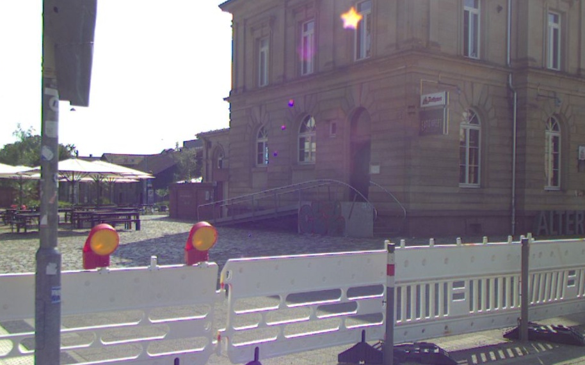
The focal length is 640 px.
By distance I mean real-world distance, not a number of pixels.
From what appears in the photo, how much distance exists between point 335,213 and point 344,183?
2.56 m

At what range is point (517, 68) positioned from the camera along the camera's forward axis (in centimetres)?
2358

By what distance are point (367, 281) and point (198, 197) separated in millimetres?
29099

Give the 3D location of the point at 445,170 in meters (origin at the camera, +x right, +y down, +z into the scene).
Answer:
(5.12, -0.36, 21.67)

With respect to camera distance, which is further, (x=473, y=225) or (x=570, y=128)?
(x=570, y=128)

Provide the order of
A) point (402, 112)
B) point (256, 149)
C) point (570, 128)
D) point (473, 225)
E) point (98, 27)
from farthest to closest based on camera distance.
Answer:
point (256, 149) → point (570, 128) → point (473, 225) → point (402, 112) → point (98, 27)

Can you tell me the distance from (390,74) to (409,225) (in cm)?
491

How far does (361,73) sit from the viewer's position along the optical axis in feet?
74.8

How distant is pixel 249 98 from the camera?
29.2m

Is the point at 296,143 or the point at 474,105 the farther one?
the point at 296,143

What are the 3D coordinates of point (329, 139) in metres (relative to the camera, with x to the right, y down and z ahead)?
(1.37, -1.56, 24.26)

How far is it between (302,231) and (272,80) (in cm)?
797

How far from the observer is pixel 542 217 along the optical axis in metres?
23.1

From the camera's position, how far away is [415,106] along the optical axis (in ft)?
68.5

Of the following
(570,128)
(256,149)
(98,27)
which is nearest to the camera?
(98,27)

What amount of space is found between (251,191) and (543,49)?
42.9 ft

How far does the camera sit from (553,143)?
81.2 feet

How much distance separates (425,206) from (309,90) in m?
7.06

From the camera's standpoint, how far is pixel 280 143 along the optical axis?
27046mm

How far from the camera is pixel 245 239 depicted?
19612mm

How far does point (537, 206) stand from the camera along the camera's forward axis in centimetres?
2376

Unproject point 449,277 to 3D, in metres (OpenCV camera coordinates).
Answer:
(1.62, 0.95, 6.67)

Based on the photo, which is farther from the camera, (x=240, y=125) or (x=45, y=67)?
(x=240, y=125)
